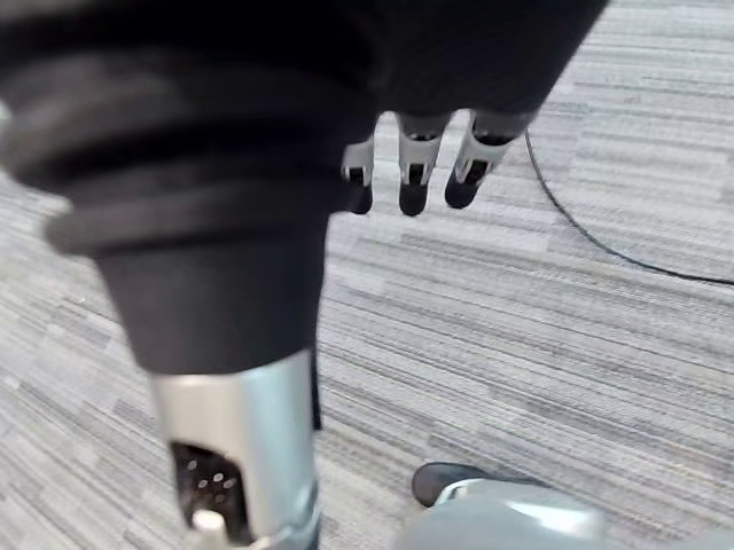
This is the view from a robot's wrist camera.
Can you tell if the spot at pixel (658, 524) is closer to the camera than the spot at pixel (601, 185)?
yes
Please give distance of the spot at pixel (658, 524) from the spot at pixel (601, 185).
50.2 centimeters
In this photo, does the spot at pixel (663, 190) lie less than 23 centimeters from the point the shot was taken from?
no
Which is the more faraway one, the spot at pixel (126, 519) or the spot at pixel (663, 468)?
the spot at pixel (126, 519)
